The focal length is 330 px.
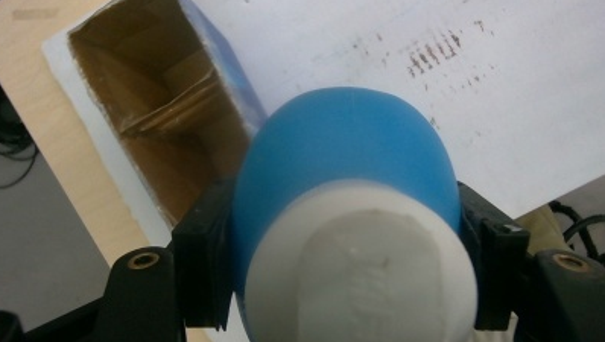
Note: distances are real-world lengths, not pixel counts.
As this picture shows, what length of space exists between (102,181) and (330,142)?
49.0 cm

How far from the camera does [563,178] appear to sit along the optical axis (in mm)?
419

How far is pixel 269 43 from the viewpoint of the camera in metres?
0.424

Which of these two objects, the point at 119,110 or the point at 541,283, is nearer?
the point at 541,283

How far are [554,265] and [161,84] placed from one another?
0.433 m

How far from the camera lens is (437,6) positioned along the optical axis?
409mm

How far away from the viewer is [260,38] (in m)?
0.424

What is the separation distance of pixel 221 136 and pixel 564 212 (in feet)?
3.480

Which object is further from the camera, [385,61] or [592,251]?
[592,251]

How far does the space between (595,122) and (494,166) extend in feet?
0.434

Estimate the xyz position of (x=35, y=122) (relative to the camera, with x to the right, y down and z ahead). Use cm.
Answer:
(-38.5, -7.0, 47.2)

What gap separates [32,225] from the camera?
118.2cm

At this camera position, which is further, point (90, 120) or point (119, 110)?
point (90, 120)

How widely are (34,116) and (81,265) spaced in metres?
0.920

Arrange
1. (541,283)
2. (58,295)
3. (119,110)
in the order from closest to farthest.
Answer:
(541,283) → (119,110) → (58,295)

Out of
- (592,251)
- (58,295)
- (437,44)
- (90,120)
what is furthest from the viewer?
(58,295)

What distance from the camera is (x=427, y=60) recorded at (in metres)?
0.415

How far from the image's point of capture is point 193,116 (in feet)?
1.157

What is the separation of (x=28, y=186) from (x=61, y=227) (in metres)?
0.190

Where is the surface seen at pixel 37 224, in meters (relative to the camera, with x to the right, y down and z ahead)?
(-0.961, 0.193, 1.180)

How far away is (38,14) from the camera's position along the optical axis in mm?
452

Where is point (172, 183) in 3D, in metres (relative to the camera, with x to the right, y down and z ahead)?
(-0.125, 0.012, 0.316)

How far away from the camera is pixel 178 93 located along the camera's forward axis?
16.90 inches
